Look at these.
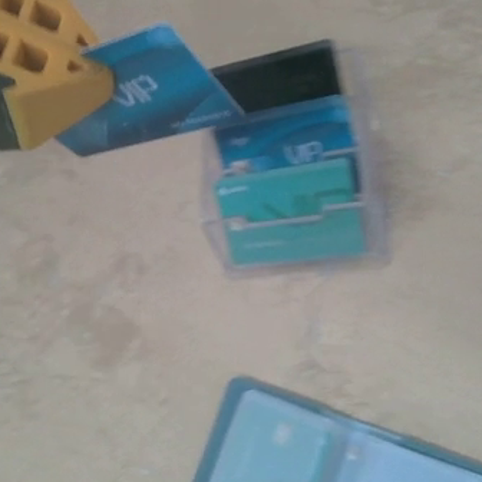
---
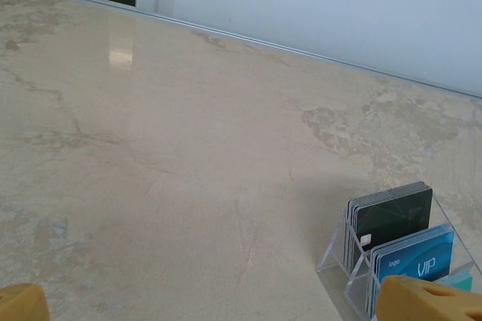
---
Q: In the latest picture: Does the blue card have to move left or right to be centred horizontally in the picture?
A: left
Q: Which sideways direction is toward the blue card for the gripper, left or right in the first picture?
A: left
